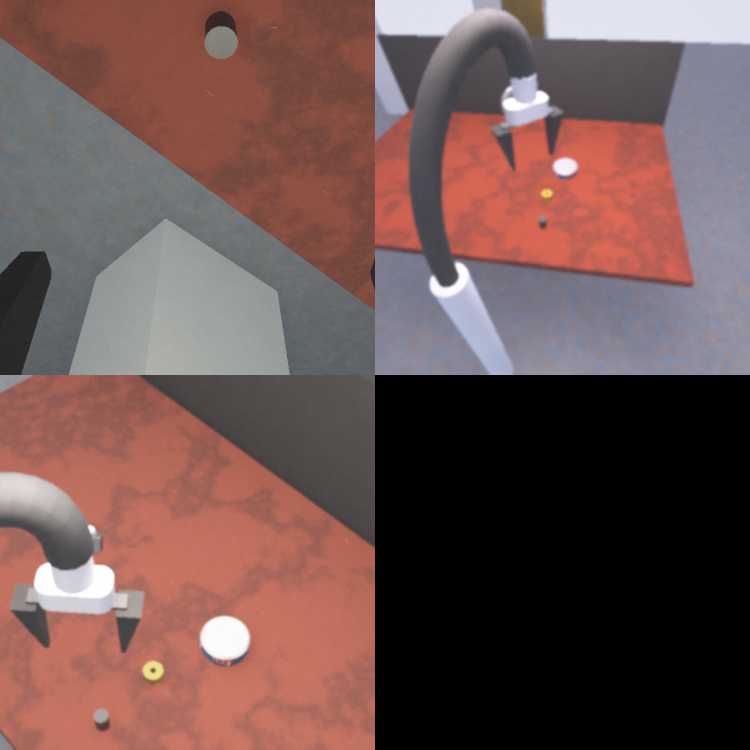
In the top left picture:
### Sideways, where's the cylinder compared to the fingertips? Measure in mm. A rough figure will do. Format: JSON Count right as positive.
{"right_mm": 7}

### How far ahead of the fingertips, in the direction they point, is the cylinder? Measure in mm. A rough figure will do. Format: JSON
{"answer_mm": 205}

